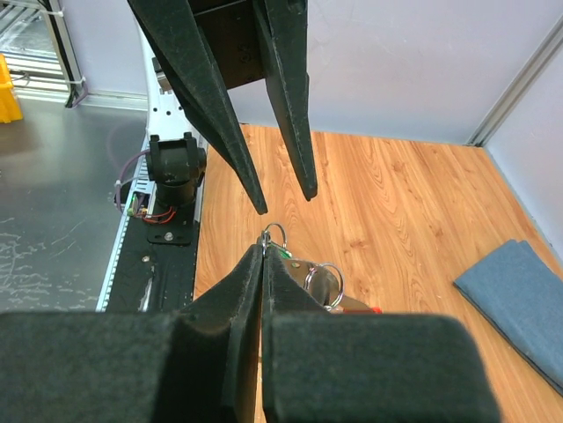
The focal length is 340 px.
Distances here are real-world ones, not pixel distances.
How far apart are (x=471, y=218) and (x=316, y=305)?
751mm

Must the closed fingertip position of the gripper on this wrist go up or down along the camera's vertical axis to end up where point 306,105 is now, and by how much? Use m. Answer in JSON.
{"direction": "up", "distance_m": 0.064}

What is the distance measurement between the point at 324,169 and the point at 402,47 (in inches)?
12.49

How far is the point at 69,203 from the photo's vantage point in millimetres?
578

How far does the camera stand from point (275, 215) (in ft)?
2.091

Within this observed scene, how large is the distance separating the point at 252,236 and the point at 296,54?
476 millimetres

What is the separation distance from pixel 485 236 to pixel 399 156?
0.256 m

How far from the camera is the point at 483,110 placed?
877 millimetres

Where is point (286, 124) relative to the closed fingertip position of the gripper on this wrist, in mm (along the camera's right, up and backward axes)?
(10, 57, -2)

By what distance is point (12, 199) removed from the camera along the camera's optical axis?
1.847ft

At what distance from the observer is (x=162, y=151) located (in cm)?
49.3

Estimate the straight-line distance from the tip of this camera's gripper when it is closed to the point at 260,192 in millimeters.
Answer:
27

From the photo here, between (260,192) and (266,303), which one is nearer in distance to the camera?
(266,303)

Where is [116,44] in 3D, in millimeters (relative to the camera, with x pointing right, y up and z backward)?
(-335, 339, -700)

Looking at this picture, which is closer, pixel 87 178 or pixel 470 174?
pixel 87 178

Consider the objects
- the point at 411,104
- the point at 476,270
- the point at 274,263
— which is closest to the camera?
the point at 274,263

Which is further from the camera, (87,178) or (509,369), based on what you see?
(87,178)

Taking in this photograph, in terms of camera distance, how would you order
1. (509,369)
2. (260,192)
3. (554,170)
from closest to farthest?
(260,192) → (509,369) → (554,170)

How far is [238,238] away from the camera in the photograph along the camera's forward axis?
1.940ft

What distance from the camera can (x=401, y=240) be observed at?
25.58 inches

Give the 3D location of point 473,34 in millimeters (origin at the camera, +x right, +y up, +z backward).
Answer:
(419, 375, -729)

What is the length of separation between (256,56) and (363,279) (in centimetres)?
47.5

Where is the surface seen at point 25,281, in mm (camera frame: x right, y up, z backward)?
(-360, -103, -482)

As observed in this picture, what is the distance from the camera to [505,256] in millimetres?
641

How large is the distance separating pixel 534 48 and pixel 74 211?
1.004m

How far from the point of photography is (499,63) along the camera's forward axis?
780 millimetres

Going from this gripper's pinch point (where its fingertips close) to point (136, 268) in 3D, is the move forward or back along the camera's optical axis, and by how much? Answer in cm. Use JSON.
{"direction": "forward", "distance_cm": 37.3}
